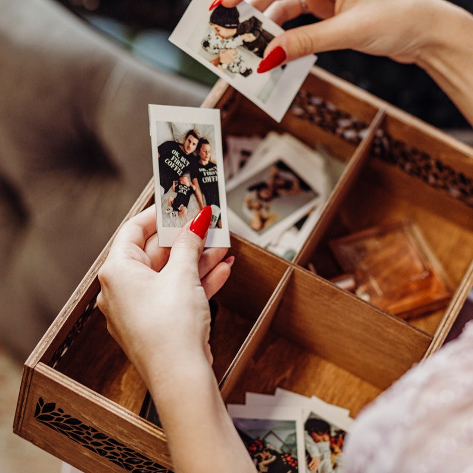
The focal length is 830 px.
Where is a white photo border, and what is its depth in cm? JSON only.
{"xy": [217, 156], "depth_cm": 50.9}
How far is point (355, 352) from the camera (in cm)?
52.2
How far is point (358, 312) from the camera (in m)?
0.49
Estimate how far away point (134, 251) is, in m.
0.46
